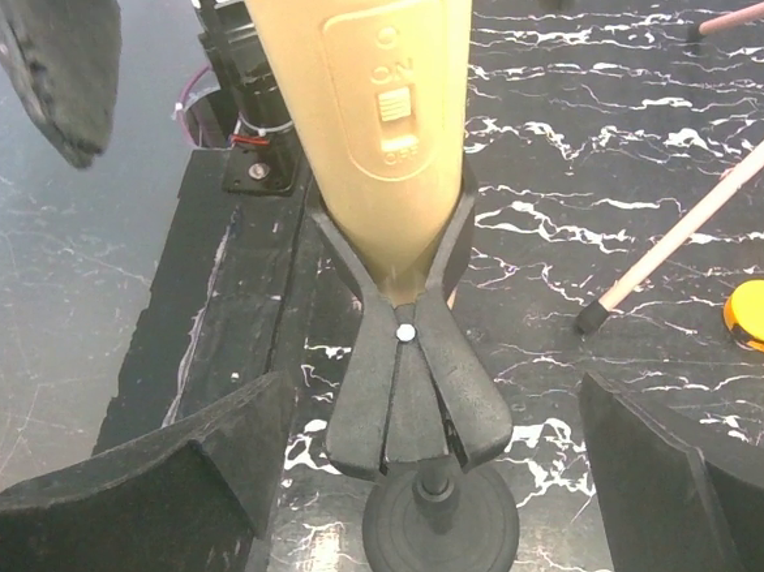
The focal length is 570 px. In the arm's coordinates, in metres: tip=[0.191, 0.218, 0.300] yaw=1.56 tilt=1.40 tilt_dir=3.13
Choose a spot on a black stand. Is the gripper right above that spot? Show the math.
Black stand: pixel (420, 418)
Spot straight below the gripper: (435, 383)
Offset right in the picture ≈ -0.003 m
Offset up in the picture ≈ -0.018 m
Picture right, in the arm's axes = (cos(yaw), sin(yaw)) = (cos(1.56), sin(1.56)) = (0.011, 1.000)
Picture up, in the arm's axes = (-sin(yaw), cos(yaw)) = (-1.000, 0.011)
Move = offset right · picture right + offset up · picture up = -0.003 · (0.011, 1.000) + (-0.018) · (-1.000, 0.011) = (0.018, -0.003) m
Goal = tip + move = (0.191, 0.218) + (0.018, -0.003) = (0.209, 0.215) m
Length of the move = √(0.018² + (-0.003)²) = 0.018 m
Lined up (within 0.02 m)? 0.018 < 0.02, so yes
